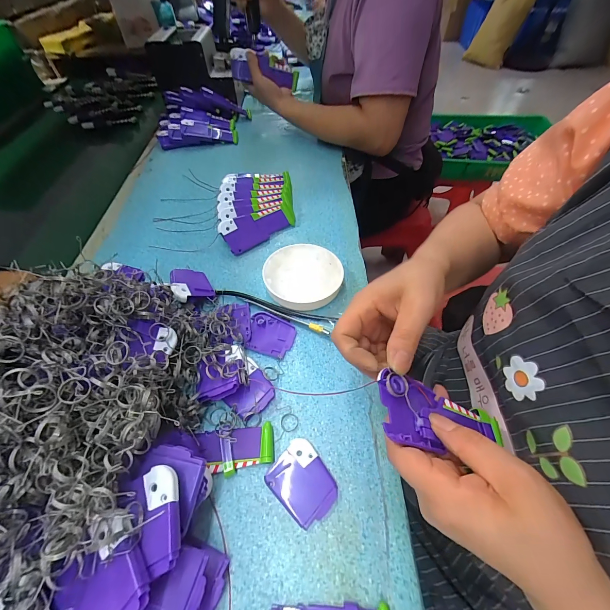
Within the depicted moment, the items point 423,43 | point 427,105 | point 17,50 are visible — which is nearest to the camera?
point 423,43

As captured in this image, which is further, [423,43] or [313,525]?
[423,43]

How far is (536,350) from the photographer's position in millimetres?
220

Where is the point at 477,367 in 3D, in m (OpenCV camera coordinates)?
(0.172, 0.062, 0.289)

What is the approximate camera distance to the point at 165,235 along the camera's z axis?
0.476 meters

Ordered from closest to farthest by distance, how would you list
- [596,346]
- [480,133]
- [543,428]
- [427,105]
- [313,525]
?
[596,346] → [543,428] → [313,525] → [427,105] → [480,133]

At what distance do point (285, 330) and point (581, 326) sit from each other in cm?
27.1

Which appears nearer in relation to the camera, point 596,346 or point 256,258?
point 596,346

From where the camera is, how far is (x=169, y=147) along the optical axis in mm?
630

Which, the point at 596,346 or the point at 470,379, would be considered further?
the point at 470,379

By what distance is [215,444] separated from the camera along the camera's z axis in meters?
0.291

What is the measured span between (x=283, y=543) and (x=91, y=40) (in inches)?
54.32

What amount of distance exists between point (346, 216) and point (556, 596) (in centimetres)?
46.2

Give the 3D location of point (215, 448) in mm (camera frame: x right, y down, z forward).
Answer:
(-89, 142, 288)

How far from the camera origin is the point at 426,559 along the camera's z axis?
1.101 ft

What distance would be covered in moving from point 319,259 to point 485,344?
22.4cm

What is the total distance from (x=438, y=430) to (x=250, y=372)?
0.198 metres

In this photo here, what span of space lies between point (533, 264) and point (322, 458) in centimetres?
25.4

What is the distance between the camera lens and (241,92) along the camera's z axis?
72.4 centimetres

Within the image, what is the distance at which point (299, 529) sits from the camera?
0.828ft

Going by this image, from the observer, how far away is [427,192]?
0.858m

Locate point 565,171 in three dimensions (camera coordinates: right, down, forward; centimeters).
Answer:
(22.5, -11.5, 25.0)

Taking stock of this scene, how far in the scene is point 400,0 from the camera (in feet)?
1.600
